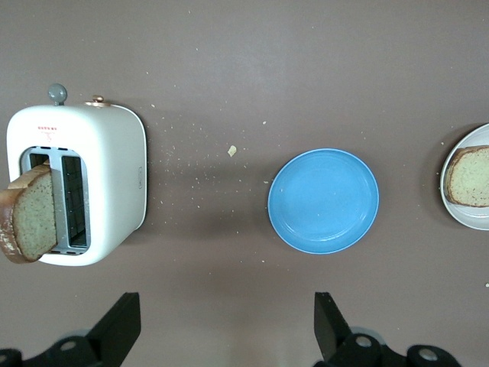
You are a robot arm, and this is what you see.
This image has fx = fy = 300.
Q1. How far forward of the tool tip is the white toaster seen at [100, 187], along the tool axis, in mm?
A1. 228 mm

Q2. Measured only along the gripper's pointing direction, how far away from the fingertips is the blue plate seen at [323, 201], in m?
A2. 0.385 m

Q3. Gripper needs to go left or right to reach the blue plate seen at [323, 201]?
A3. right

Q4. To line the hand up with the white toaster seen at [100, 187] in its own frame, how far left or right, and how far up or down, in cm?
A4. 18.4 cm to the left and 4.1 cm up

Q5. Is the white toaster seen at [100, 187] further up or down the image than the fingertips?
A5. up

